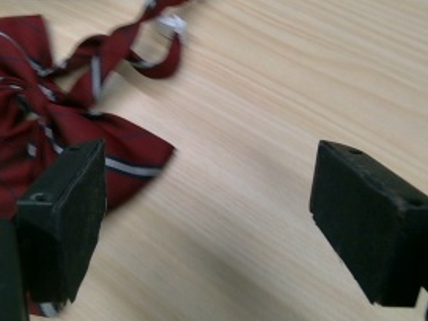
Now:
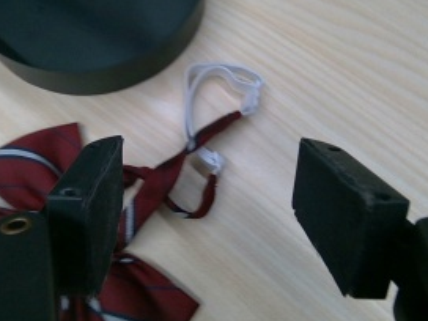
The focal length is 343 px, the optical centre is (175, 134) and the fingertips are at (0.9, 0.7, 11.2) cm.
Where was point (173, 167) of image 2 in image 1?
[132, 31]
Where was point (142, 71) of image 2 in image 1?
out of view
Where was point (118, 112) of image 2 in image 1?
[82, 7]
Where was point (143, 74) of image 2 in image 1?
out of view
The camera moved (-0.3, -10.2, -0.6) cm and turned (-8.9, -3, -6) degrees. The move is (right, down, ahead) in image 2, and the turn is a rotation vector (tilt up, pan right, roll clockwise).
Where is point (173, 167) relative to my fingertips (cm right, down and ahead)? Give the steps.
Same point in image 1: (132, 31)
Lens distortion: small
With the camera's turn undone = (132, 31) rotated by (8.9, 3, 6) degrees = (163, -33)
Shift in y = -33 − 167 = -200 px
Pixels from centre = -33 − 134 = -167 px
Depth = (focal length × move down − pixels from centre × move ahead) / shift = (343 × (-10.2) − (-167) × (-0.6)) / (-200) = (-3498.6 − 100.2) / (-200) = -3598.8 / (-200) = 18.0 cm
Right of the camera = (x − centre x) × depth / focal length = (173 − 175) × 18.0 / 343 = -0.1 cm
Down from the camera = (y − centre y) × depth / focal length = (167 − 134) × 18.0 / 343 = 1.7 cm
From the fingertips = (right, down, depth) − fingertips = (-0.1, 1.7, 18.0) − (0.9, 0.7, 11.2) = (-1.0, 1.0, 6.8) cm
Between the fingers? no
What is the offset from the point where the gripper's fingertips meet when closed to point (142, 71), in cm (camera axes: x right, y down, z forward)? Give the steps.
Same point in image 1: out of view, so can't triangulate
Depth by eye ≈ 20.2 cm
Right of the camera = (x − centre x) × depth / focal length = (142 − 175) × 20.2 / 343 = -1.9 cm
Down from the camera = (y − centre y) × depth / focal length = (71 − 134) × 20.2 / 343 = -3.7 cm
From the fingertips = (right, down, depth) − fingertips = (-1.9, -3.7, 20.2) − (0.9, 0.7, 11.2) = (-2.8, -4.4, 9.0) cm
Between the fingers? no
